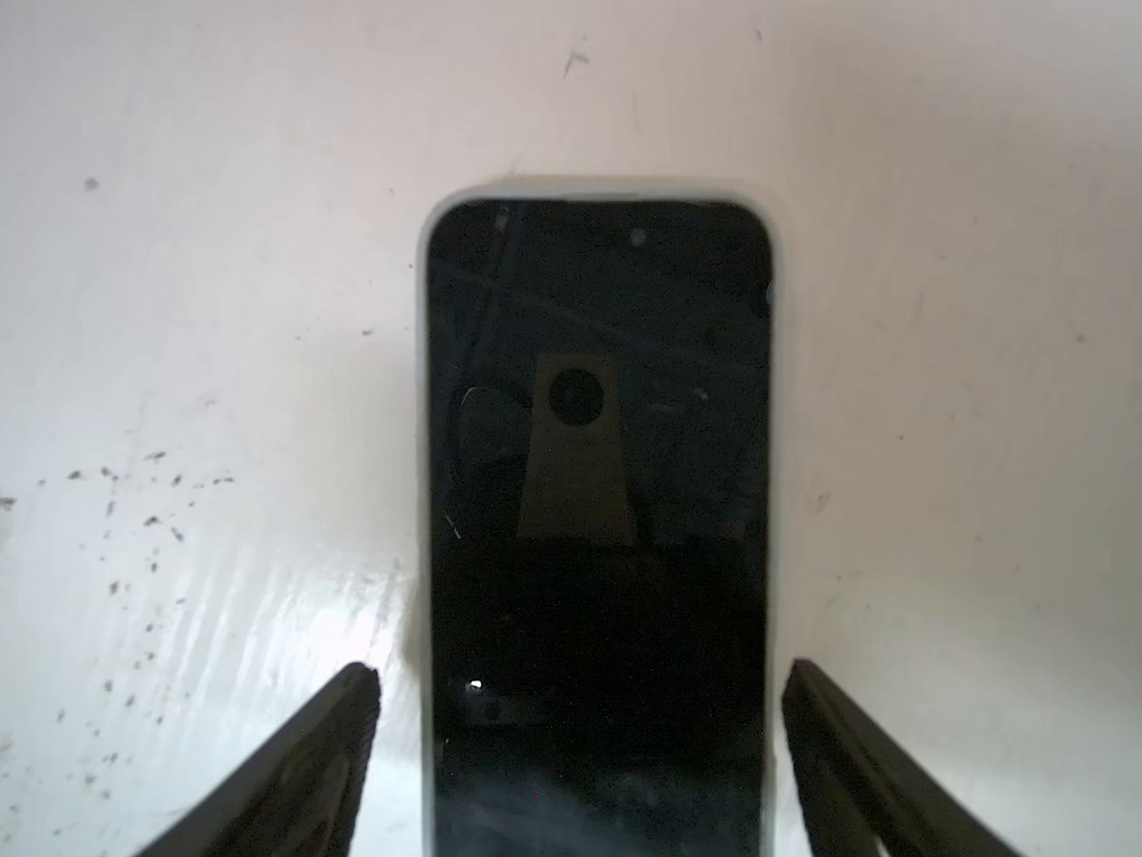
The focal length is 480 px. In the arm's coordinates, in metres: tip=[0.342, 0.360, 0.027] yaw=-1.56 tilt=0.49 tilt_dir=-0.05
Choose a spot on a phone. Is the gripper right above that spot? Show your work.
Phone: at (597, 308)
Going straight down, the gripper lands at: (570, 658)
Error right in the picture: about 0.007 m
Error up in the picture: about 0.073 m
Picture right, in the arm's axes = (cos(yaw), sin(yaw)) = (cos(-1.56), sin(-1.56)) = (0.011, -1.000)
Picture up, in the arm's axes = (-sin(yaw), cos(yaw)) = (1.000, 0.011)
Move = error right * picture right + error up * picture up = 0.007 * (0.011, -1.000) + 0.073 * (1.000, 0.011) = (0.073, -0.006) m
New position = tip + move = (0.342, 0.360) + (0.073, -0.006) = (0.415, 0.354) m
Distance to move = sqrt(0.073^2 + (-0.006)^2) = 0.073 m
Lined up (within 0.02 m)? 0.073 >= 0.02, so no
